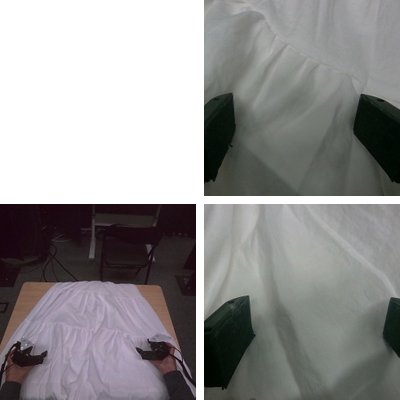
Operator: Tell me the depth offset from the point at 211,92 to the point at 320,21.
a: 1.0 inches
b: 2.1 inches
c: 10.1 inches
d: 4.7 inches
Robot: b
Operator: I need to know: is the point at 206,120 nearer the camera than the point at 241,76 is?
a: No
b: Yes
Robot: b
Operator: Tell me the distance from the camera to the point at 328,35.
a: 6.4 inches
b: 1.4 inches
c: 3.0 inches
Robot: a
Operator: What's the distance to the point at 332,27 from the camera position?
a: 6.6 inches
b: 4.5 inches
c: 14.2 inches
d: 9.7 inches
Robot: a
